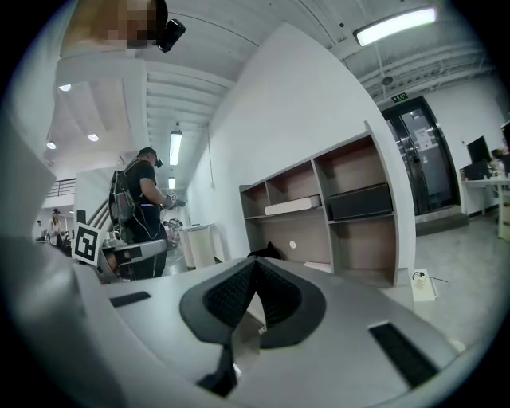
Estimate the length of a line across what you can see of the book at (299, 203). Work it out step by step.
Real span ≈ 28.3 cm
Endpoints: (264, 211), (320, 200)
Apparent span = √((320 − 264)² + (211 − 200)²) = 57 px
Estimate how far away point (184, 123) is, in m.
1.970
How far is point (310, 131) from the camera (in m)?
0.598
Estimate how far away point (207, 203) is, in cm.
225.9
